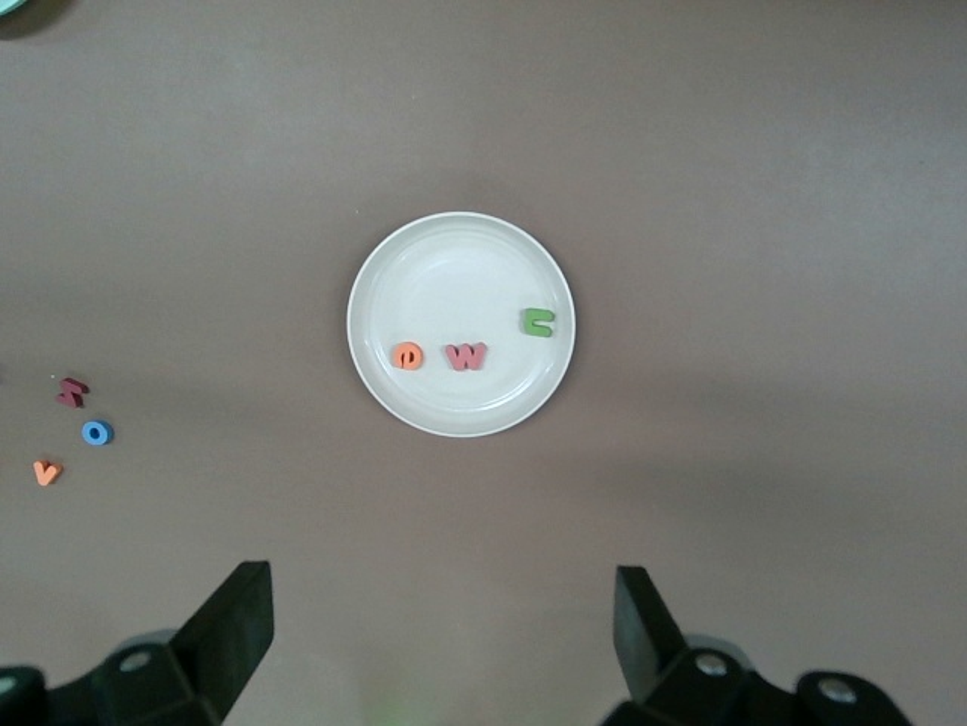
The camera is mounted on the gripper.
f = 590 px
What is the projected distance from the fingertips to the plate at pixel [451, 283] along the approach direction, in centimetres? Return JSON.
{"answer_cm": 36.7}
